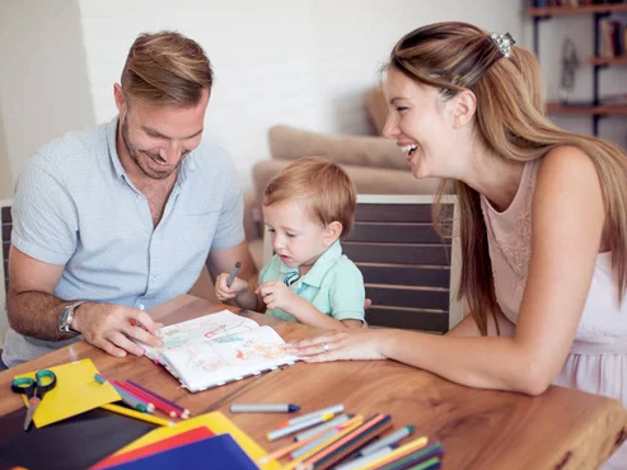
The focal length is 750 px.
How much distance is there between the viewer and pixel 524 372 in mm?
1153

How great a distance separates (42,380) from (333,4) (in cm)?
366

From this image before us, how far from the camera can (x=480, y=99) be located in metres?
1.42

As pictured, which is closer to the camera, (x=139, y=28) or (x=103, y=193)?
(x=103, y=193)

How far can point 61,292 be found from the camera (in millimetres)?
1941

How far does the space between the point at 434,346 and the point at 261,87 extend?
9.40ft

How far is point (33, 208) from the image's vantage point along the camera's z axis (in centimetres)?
181

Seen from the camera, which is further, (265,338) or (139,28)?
(139,28)

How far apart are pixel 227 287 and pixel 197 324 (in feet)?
0.95

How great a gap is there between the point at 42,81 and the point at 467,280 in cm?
253

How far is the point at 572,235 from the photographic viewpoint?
125cm

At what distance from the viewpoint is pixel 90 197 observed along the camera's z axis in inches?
72.5

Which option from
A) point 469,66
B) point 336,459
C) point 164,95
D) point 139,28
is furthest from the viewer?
point 139,28

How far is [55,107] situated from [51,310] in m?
2.04

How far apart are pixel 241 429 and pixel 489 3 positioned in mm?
5477

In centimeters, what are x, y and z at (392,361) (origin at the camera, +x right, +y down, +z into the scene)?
(14, 22, 131)

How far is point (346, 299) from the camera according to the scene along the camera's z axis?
179 cm

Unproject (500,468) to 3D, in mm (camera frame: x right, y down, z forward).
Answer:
(241, 301, 961)

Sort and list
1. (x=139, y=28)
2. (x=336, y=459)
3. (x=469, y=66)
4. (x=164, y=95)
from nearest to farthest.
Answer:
(x=336, y=459) → (x=469, y=66) → (x=164, y=95) → (x=139, y=28)

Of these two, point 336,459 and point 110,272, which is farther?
point 110,272

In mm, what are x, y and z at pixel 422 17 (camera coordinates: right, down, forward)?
(759, -1514, 5166)

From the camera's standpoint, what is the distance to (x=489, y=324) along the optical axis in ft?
5.61

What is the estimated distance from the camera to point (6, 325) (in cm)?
221
